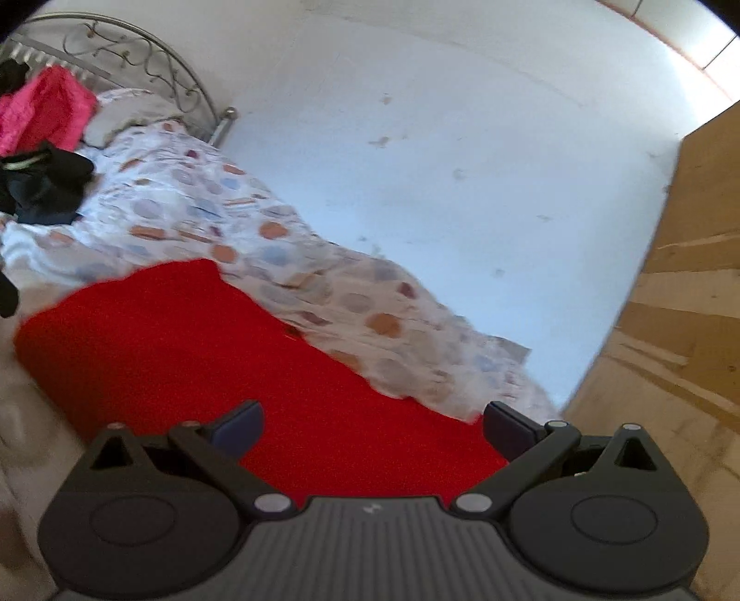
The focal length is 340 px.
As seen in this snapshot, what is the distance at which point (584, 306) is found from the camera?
1300 millimetres

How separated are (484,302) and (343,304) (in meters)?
0.987

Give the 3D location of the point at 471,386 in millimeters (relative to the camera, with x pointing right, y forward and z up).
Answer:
(161, 546, -107)

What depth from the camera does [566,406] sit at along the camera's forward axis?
1.327m

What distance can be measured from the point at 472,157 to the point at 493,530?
5.160 feet

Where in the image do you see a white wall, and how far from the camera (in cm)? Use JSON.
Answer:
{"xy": [440, 162], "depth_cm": 139.2}

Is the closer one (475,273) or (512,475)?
(512,475)

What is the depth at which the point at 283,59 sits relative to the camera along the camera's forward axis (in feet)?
4.941

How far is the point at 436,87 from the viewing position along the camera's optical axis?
4.430ft

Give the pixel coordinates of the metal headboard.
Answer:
[138, 60]

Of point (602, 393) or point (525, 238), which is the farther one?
point (525, 238)

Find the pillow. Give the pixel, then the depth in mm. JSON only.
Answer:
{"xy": [124, 115], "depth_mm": 593}

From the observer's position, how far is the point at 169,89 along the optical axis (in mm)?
1106

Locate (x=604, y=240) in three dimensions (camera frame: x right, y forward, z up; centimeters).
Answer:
(103.2, 125.1, 36.3)

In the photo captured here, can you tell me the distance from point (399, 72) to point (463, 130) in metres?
0.469

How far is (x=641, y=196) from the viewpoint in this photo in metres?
1.175

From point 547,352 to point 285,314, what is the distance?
4.168 ft

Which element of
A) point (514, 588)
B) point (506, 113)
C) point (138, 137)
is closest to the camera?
point (514, 588)

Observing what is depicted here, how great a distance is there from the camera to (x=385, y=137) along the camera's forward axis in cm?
143.4

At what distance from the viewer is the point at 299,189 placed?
1549 mm

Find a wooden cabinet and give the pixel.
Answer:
[684, 301]
